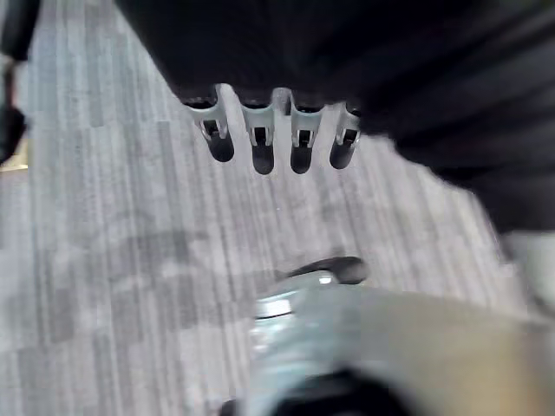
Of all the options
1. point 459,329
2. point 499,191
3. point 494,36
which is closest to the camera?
point 494,36

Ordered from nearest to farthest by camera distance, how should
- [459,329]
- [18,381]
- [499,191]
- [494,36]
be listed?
[494,36] → [499,191] → [459,329] → [18,381]

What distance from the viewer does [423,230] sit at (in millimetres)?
575

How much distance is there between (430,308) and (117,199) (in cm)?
59.5

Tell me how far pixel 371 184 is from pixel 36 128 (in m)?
0.728

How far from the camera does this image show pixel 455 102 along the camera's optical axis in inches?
2.46

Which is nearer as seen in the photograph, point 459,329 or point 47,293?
point 459,329

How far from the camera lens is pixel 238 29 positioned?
61mm

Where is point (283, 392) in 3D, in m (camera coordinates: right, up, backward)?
(-0.001, -0.090, -0.145)

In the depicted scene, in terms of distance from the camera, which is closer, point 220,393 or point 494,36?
point 494,36

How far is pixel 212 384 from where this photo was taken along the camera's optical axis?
0.483 m

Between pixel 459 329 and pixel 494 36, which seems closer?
pixel 494 36

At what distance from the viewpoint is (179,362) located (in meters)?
0.490

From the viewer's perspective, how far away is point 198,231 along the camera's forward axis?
1.805ft

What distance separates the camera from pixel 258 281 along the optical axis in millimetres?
534

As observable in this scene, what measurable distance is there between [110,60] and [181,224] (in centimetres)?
42.4

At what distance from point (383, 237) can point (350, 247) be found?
7.4 centimetres

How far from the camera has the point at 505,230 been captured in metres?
0.089

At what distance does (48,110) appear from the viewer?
585 mm

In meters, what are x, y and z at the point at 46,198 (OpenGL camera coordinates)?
(-0.480, 0.050, -0.546)

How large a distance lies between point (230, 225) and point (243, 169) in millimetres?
127

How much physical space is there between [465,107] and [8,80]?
1.152 feet

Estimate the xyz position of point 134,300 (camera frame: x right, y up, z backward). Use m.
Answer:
(-0.281, -0.145, -0.512)
